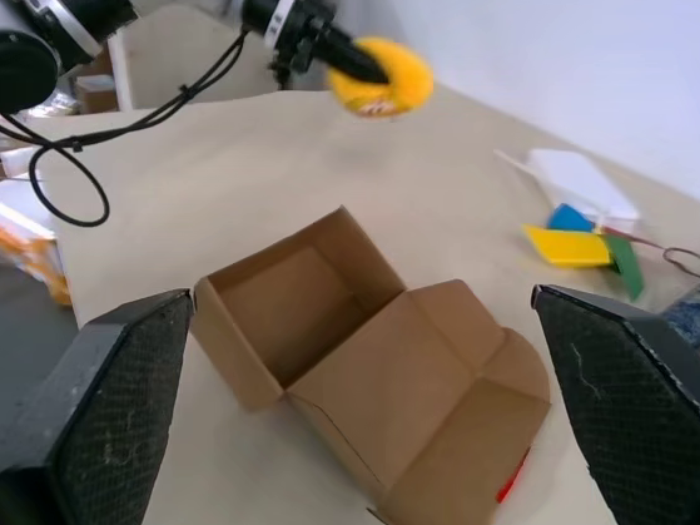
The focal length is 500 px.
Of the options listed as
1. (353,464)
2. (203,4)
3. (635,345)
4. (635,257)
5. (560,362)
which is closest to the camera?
(635,345)

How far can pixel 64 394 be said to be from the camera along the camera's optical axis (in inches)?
2.40

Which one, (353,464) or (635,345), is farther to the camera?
(353,464)

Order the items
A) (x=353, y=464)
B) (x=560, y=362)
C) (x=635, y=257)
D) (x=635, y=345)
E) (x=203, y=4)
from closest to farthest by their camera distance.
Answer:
(x=635, y=345) < (x=560, y=362) < (x=353, y=464) < (x=203, y=4) < (x=635, y=257)

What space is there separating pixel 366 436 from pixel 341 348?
5.7 cm

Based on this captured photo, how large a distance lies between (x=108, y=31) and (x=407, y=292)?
0.957ft

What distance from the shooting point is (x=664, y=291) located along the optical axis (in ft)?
1.629

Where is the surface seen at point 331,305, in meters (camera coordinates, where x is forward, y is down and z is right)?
(0.414, 0.036, -0.016)

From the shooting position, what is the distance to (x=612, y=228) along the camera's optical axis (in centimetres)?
54.7

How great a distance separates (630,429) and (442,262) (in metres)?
0.439

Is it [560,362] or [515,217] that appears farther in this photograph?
[515,217]

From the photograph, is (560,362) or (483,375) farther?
(483,375)

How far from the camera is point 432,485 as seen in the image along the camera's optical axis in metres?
0.303

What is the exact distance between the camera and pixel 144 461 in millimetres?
76

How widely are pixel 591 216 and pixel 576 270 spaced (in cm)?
11.3

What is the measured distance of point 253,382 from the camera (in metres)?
0.306

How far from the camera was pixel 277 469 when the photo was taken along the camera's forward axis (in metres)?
0.304

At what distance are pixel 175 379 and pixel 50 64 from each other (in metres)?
0.326

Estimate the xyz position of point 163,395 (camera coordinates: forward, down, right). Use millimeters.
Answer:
(85, 23, -32)

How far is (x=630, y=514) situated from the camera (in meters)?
0.072

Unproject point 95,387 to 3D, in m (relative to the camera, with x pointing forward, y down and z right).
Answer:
(0.063, 0.016, -0.033)

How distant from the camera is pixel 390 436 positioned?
317mm

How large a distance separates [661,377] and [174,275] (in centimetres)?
44.0
